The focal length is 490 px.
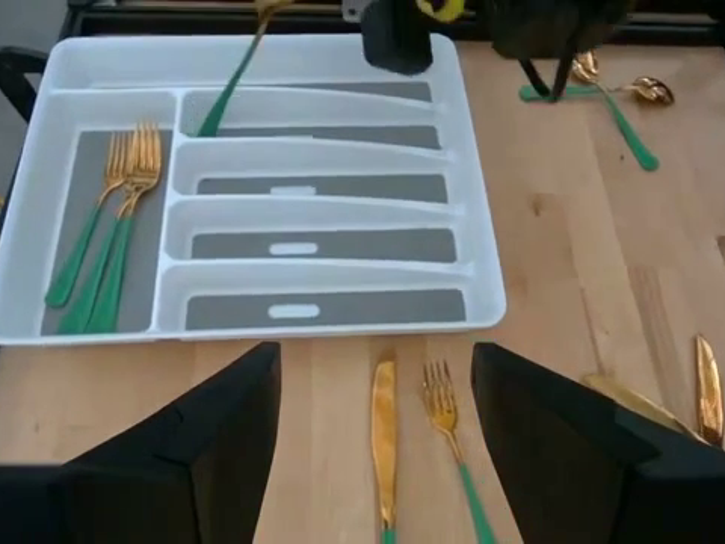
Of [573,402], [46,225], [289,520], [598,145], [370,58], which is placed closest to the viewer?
[573,402]

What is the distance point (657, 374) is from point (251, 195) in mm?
372

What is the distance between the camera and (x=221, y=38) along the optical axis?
0.469 m

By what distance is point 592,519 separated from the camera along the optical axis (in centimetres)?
6.9

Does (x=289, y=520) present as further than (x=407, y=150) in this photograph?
No

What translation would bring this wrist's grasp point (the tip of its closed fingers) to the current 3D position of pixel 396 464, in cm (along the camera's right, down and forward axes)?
(2.0, 12.5, 25.7)

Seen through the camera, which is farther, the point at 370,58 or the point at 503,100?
the point at 503,100

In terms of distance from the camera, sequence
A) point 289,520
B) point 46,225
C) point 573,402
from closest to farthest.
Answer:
point 573,402 → point 289,520 → point 46,225

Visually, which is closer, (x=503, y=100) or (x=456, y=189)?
(x=456, y=189)

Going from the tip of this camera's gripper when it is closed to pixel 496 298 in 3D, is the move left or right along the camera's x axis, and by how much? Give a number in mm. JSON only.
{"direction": "right", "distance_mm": 96}

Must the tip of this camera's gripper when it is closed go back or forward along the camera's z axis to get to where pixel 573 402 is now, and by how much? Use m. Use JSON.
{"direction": "back", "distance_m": 0.034}

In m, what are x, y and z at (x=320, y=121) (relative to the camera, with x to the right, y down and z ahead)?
(-0.042, -0.150, 0.487)

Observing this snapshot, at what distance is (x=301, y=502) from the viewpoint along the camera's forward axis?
1.153 ft

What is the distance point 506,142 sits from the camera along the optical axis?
50.4cm

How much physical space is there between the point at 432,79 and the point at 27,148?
38.1cm

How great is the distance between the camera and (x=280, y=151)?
44.7cm

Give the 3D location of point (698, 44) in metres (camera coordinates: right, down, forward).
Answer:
(0.390, -0.264, 0.584)

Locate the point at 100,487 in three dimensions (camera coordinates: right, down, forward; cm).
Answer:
(-2.0, 1.6, 3.6)

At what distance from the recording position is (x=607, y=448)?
6.5 centimetres

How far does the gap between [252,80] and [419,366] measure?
1.085 feet

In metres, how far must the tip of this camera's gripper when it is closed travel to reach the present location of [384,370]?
0.290

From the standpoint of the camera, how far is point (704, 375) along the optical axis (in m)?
0.412

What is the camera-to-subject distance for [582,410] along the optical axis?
2.87 inches

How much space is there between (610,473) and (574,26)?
247 millimetres

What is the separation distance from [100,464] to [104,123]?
1.623ft

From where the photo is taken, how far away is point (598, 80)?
549 mm

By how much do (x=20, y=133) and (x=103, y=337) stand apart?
4.968 feet
